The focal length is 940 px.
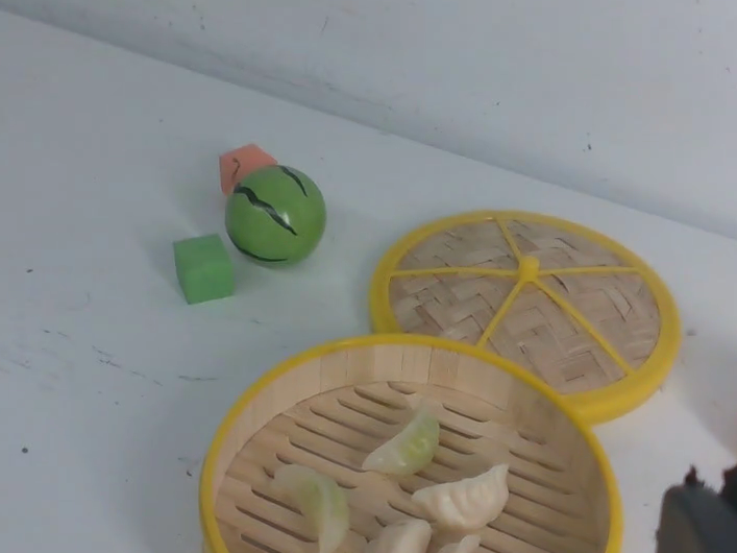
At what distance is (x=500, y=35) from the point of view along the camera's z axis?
80.9cm

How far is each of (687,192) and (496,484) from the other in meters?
0.39

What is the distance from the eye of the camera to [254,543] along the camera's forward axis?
0.51m

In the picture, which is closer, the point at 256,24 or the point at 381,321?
the point at 381,321

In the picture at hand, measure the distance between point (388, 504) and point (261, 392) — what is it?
0.10 m

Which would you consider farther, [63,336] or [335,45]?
[335,45]

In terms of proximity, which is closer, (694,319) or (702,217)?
(694,319)

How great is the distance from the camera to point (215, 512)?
515mm

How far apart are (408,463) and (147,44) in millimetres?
649

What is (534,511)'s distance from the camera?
52.4 cm

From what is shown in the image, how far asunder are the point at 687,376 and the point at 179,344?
1.159ft

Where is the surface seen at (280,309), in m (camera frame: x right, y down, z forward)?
(-0.065, 0.024, 0.694)

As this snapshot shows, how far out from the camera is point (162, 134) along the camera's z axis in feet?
2.88

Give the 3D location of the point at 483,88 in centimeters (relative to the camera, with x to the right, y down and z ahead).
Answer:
(10.0, -16.5, 84.4)

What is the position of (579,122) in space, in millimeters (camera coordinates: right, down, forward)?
(178, -130, 816)

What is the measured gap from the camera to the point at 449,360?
0.58 m

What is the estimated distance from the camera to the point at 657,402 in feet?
2.08

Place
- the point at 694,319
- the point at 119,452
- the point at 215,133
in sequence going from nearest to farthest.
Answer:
the point at 119,452 < the point at 694,319 < the point at 215,133

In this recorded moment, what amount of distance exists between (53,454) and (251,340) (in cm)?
15.6

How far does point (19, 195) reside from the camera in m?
0.79

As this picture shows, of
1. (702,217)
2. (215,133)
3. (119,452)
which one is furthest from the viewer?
(215,133)

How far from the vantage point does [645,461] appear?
23.43 inches

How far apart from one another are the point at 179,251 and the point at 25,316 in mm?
120
